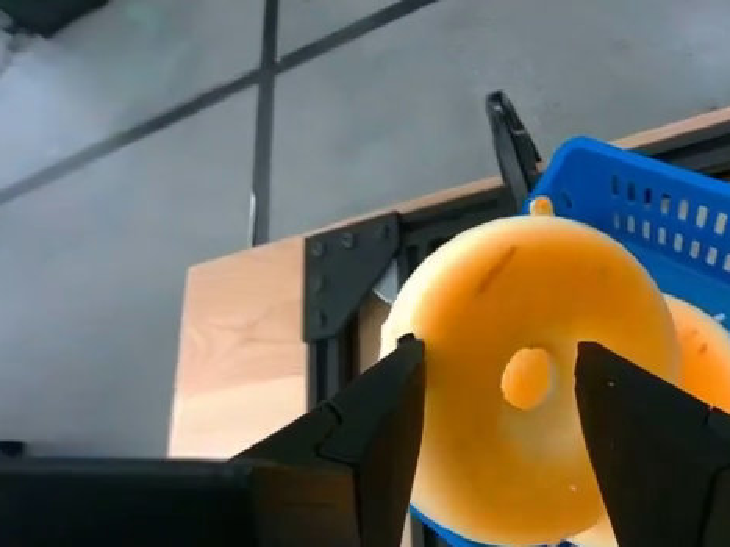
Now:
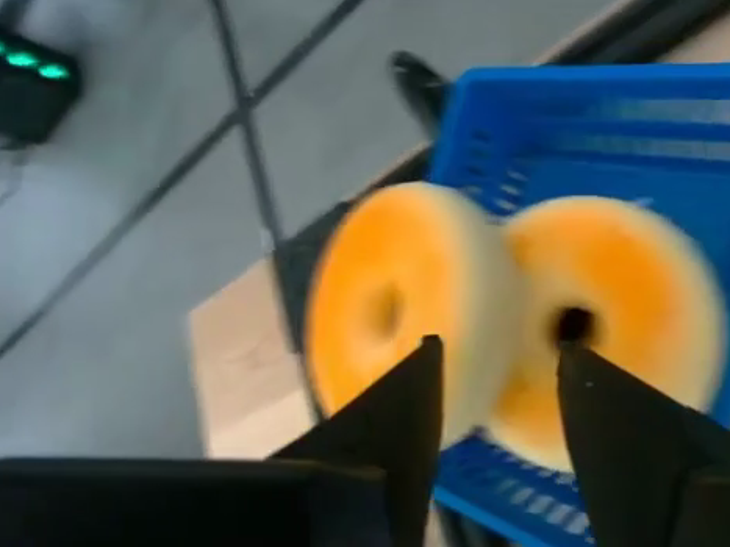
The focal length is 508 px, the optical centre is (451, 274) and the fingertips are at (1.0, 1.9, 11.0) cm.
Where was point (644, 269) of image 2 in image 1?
[714, 377]
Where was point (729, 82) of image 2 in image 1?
out of view
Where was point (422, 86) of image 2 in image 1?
[512, 133]
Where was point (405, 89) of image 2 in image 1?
[494, 129]
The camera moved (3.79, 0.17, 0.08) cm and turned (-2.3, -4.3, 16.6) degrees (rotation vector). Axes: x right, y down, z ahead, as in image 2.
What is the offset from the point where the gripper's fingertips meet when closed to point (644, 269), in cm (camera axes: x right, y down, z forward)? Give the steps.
Same point in image 1: (714, 377)
Lens distortion: small
With the camera's turn undone = (714, 377) rotated by (2.3, 4.3, -16.6) degrees = (779, 272)
Disparity in x = 779 − 644 = 135 px
Pixels from centre = 779 − 451 = 328 px
Depth = (focal length × move right − pixels from centre × move ahead) ÷ disparity = (508 × 3.79 − 328 × 0.08) ÷ 135 = (1925.32 − 26.24) ÷ 135 = 1899.08 ÷ 135 = 14.1 cm
Right of the camera = (x − centre x) × depth ÷ focal length = (644 − 451) × 14.1 ÷ 508 = 5.4 cm
Down from the camera = (y − centre y) × depth ÷ focal length = (269 − 274) × 14.1 ÷ 508 = -0.1 cm
From the fingertips = (right, down, depth) − fingertips = (5.4, -0.1, 14.1) − (1.0, 1.9, 11.0) = (4.4, -2.0, 3.1) cm
Between the fingers? no
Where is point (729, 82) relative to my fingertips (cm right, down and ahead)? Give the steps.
Same point in image 1: out of view, so can't triangulate
Estimated depth ≈ 14.2 cm
Right of the camera = (x − centre x) × depth ÷ focal length = (729 − 451) × 14.2 ÷ 508 = 7.8 cm
Down from the camera = (y − centre y) × depth ÷ focal length = (82 − 274) × 14.2 ÷ 508 = -5.4 cm
From the fingertips = (right, down, depth) − fingertips = (7.8, -5.4, 14.2) − (1.0, 1.9, 11.0) = (6.8, -7.3, 3.2) cm
Between the fingers? no
